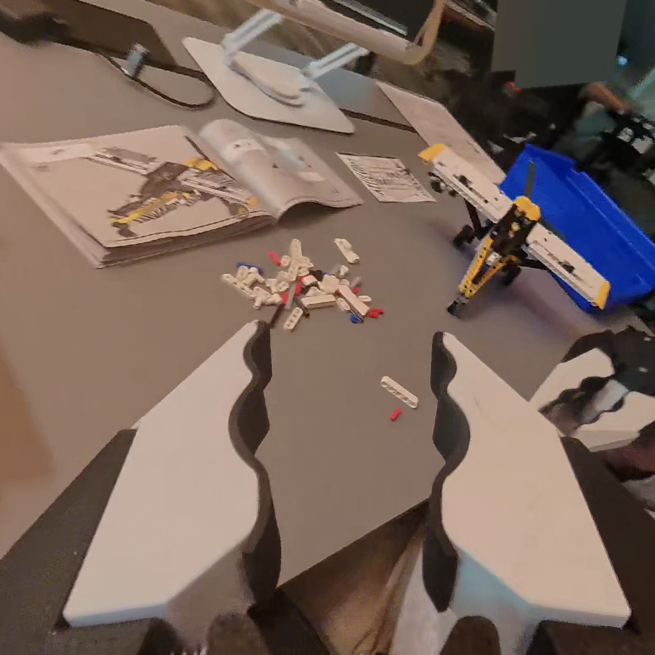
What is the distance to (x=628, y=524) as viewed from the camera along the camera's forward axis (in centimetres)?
6.8

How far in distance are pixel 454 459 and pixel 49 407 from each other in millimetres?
267

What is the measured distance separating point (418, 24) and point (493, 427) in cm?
72.1

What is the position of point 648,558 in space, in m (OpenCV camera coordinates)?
(0.048, 0.034, 0.062)

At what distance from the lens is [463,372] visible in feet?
0.36

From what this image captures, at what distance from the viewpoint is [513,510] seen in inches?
2.80

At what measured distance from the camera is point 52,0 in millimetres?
603

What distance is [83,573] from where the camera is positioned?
0.07 metres

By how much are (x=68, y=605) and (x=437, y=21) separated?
809 mm

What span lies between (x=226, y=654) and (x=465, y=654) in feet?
0.10

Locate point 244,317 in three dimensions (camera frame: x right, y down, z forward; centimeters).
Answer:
(-6.6, -0.4, 39.9)

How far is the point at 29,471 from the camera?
25.4 centimetres

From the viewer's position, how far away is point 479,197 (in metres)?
0.59

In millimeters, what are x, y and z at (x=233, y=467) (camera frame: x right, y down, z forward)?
(-16, 26, 83)

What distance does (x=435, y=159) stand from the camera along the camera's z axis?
23.53 inches

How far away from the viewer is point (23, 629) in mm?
59
